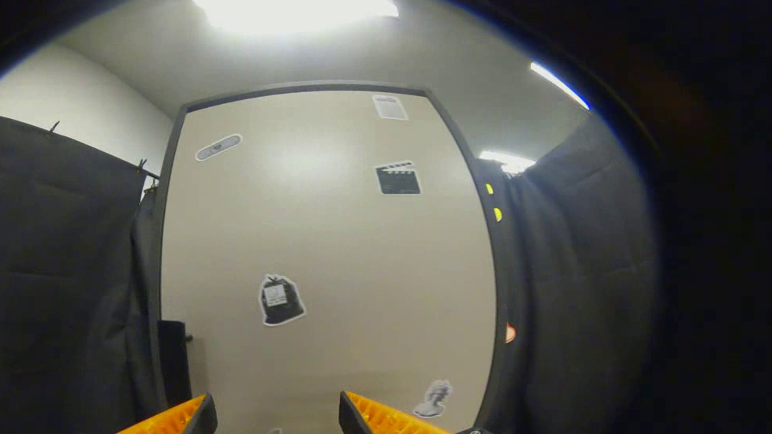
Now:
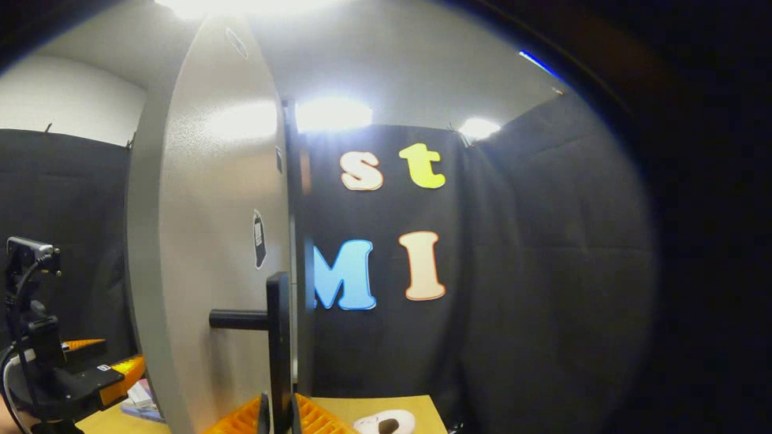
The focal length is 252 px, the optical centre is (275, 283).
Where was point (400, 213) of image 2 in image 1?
hidden
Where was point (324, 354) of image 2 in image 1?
hidden
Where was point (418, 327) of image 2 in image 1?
hidden
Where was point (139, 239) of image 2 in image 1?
moved
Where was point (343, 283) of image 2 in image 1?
hidden
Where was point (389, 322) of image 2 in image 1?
hidden
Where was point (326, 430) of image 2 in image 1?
on the gripper
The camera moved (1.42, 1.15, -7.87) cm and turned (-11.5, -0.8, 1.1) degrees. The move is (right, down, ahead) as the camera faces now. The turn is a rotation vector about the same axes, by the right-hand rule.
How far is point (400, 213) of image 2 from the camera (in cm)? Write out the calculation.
In image 1: hidden, so can't triangulate
Depth: about 89.0 cm
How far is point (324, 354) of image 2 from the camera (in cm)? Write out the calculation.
In image 1: hidden, so can't triangulate
Depth: about 89.8 cm
